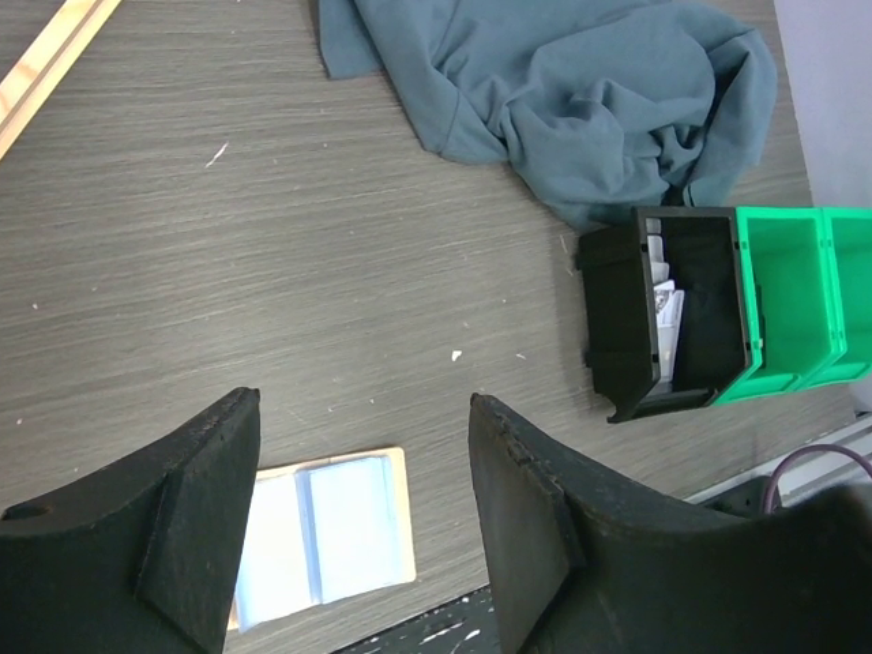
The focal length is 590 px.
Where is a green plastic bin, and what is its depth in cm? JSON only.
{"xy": [782, 235], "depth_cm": 58.2}
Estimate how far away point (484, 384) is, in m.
0.49
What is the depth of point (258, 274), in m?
0.43
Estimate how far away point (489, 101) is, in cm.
47.0
